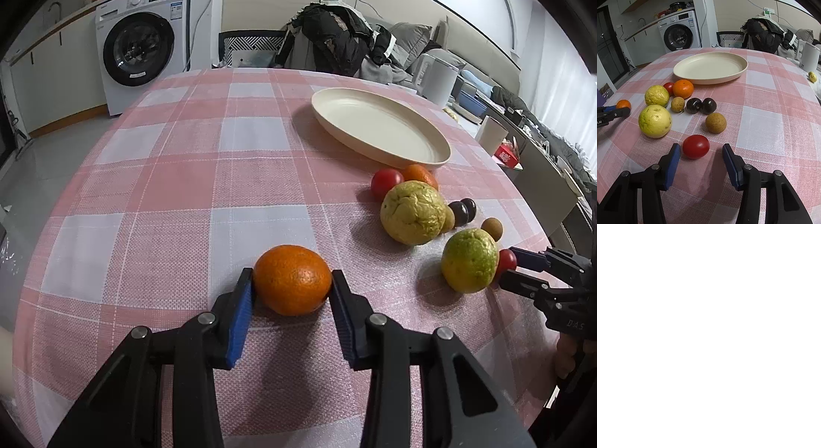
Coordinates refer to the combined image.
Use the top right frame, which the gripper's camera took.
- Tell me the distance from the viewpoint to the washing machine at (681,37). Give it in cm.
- Close to 144.1 centimetres.
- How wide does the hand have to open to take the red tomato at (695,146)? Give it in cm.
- I'd estimate 3.3 centimetres.
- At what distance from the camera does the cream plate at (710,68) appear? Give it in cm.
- Close to 27.8 centimetres.
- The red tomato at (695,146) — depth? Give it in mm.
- Around 117 millimetres.
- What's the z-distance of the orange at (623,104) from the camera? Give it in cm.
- Somewhere near 20.1 centimetres.
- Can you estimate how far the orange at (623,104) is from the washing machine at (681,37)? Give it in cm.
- approx 189.0 centimetres
